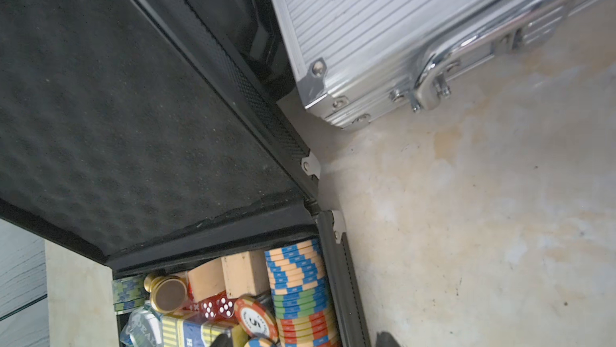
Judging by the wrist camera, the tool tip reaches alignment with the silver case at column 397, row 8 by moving up.
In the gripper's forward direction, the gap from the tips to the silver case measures seven centimetres.
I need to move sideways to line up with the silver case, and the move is four centimetres right.
